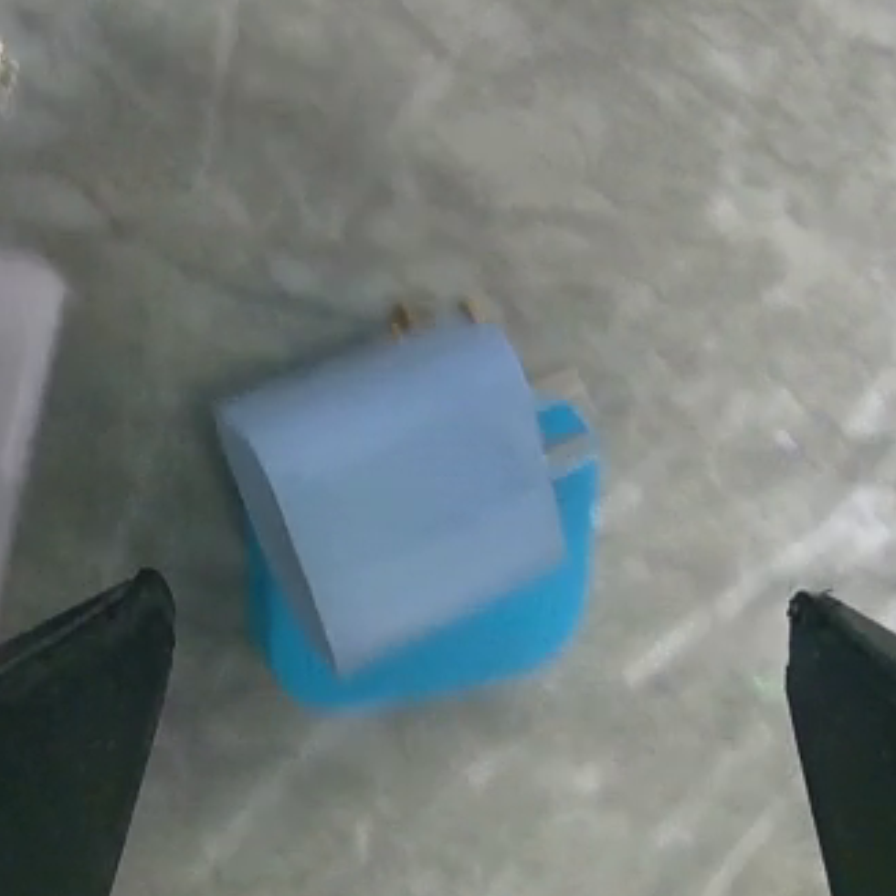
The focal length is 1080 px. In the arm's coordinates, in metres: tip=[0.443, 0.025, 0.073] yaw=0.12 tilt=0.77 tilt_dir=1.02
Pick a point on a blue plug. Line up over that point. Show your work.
Blue plug: at (417, 519)
Where the gripper would land: (428, 575)
Gap right in the image ≈ -0.002 m
Gap up in the image ≈ 0.009 m
Image right, in the arm's axes = (cos(yaw), sin(yaw)) = (cos(0.12), sin(0.12)) = (0.993, 0.120)
Image up, in the arm's axes = (-sin(yaw), cos(yaw)) = (-0.120, 0.993)
Move = gap right × image right + gap up × image up = -0.002 × (0.993, 0.120) + 0.009 × (-0.120, 0.993) = (-0.003, 0.009) m
Goal = tip + move = (0.443, 0.025) + (-0.003, 0.009) = (0.440, 0.034) m
Distance to move = √((-0.003)² + 0.009²) = 0.009 m
Lined up before the move (within 0.02 m)? 0.009 < 0.02, so yes
